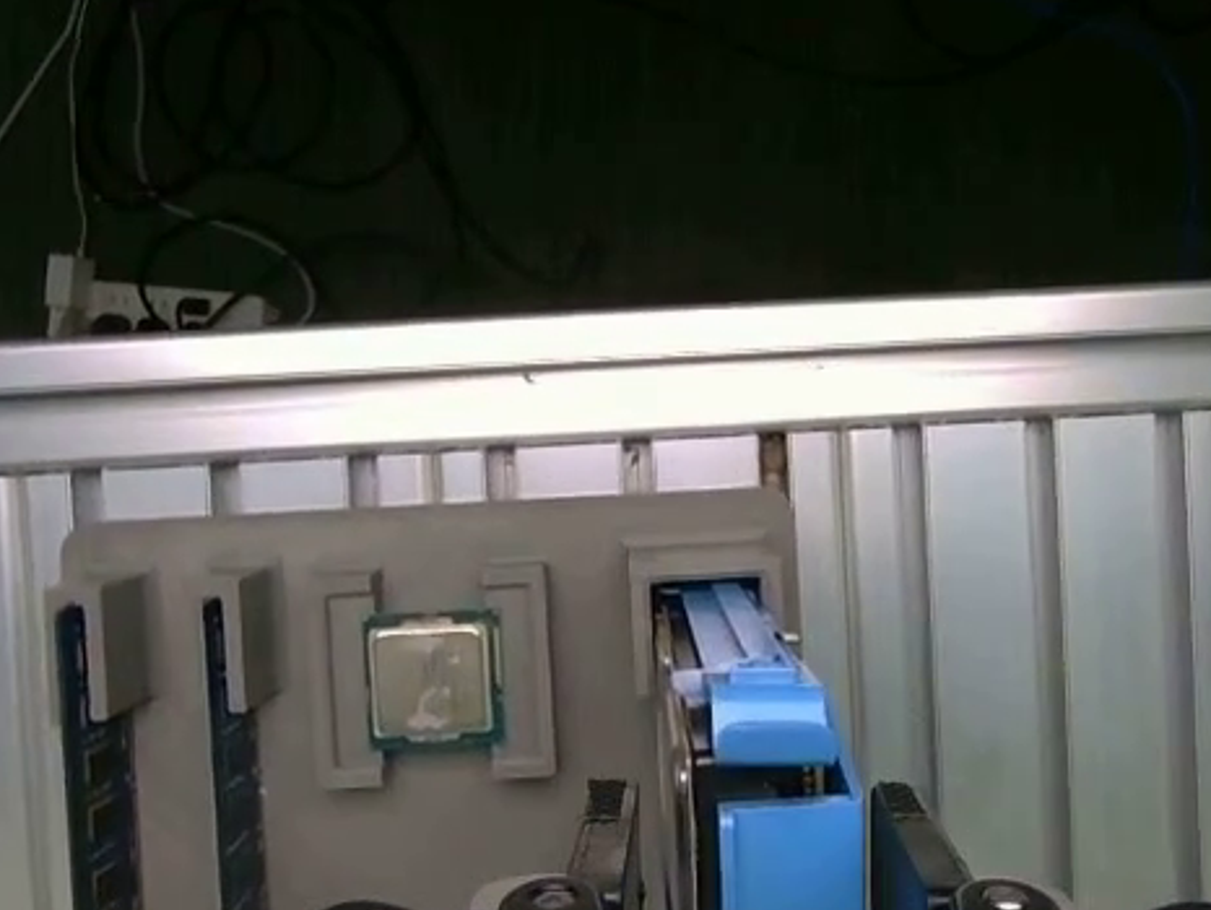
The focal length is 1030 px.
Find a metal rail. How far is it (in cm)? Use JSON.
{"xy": [700, 375], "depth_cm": 30.2}
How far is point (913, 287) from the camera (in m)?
1.134
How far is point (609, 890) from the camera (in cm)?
11.7
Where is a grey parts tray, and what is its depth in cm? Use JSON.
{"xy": [180, 568], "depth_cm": 28.7}
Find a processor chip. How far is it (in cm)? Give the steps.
Pixel: (435, 677)
Endpoints: (368, 682), (500, 678)
Size in the image = √((500 − 368)² + (682 − 678)²) = 132 px
Real size ≈ 3.6 cm
Depth = focal length × real size ÷ size in the image = 1030 × 3.6 ÷ 132 = 28.1 cm
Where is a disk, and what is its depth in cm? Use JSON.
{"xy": [747, 687], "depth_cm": 16.4}
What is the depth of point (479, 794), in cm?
29.1
